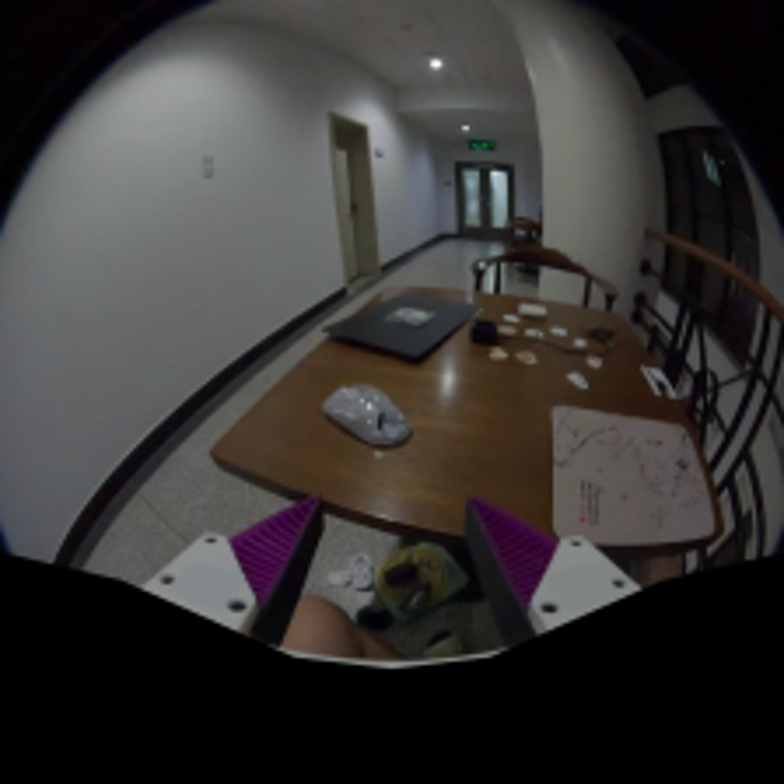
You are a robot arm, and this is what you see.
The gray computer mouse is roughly 0.058 m across.
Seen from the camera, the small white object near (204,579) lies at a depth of 0.067 m.
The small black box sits 0.546 m from the camera.
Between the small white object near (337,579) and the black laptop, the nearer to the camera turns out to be the black laptop.
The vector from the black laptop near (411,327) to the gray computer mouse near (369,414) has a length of 0.290 m.
